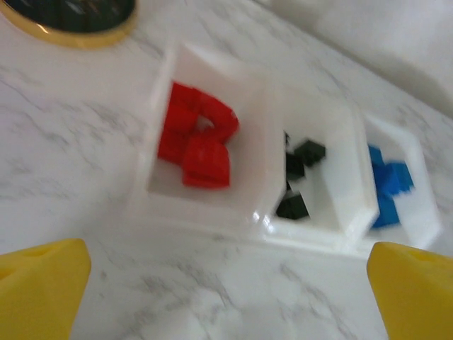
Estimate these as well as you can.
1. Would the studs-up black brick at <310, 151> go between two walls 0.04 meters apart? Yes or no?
Yes.
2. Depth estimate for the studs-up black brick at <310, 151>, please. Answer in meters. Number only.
0.359
